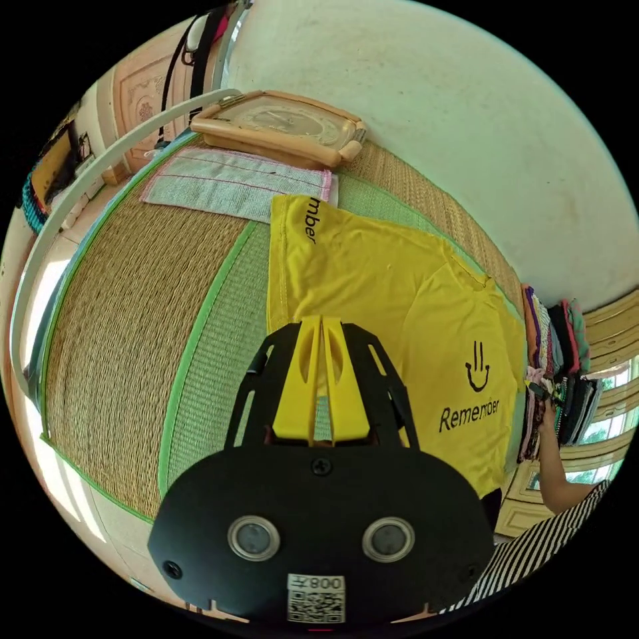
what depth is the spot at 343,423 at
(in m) Somewhere near 0.065 m.
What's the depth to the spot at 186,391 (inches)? The depth is 6.4 in.
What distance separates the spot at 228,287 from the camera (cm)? That's 19.9 cm.
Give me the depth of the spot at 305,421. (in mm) It's roughly 65 mm from the lens.
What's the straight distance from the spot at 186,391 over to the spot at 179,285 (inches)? The distance is about 4.7 in.
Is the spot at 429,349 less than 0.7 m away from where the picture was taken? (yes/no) Yes.
